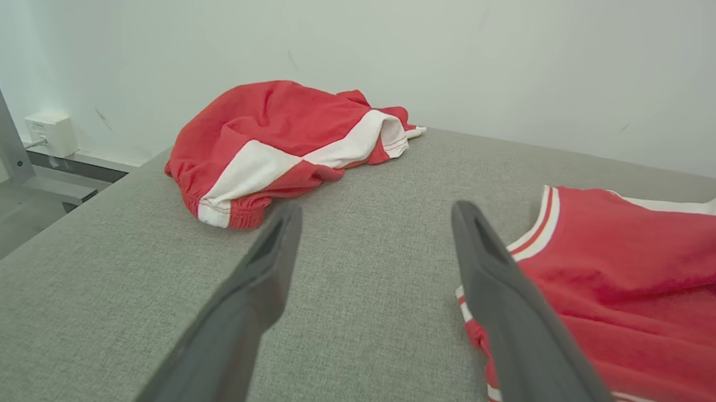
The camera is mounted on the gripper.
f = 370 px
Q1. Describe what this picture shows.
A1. Two red and white garments lie on a grey surface beside a pale wall, with the two dark fingers of a gripper in the foreground.

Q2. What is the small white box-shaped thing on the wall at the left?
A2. A wall socket

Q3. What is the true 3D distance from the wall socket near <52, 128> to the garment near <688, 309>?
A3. 110.4 centimetres

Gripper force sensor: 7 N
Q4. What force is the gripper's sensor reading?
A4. The gripper's force sensor reads 7 N.

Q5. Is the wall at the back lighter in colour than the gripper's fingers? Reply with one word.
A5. Yes

